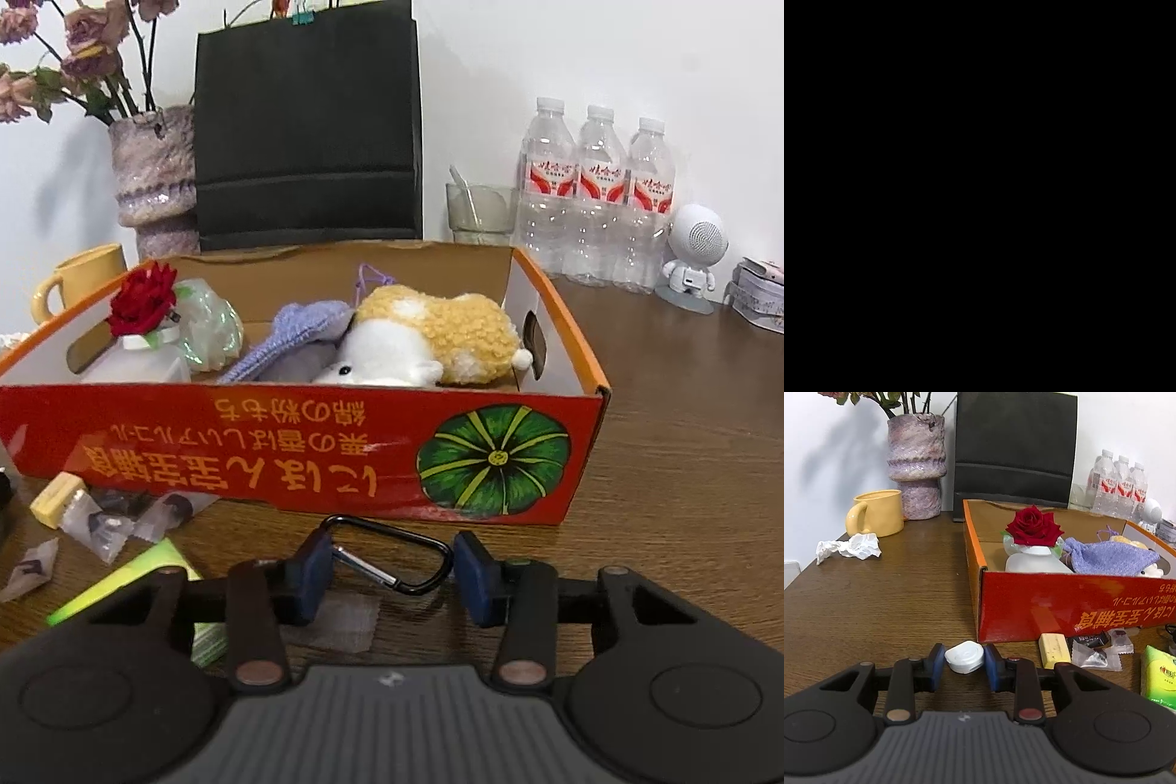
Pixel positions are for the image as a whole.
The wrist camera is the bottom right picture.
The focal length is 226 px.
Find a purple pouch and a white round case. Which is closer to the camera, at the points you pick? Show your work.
Purple pouch: at (1111, 558), depth ≈ 24.1 cm
White round case: at (965, 657), depth ≈ 14.7 cm
Depths: 14.7 < 24.1
Answer: white round case
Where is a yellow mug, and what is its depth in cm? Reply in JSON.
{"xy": [876, 516], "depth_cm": 36.8}
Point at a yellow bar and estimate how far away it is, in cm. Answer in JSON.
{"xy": [1053, 654], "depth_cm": 16.3}
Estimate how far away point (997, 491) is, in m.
0.435
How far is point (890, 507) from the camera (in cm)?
37.4
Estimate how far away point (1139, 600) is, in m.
0.168
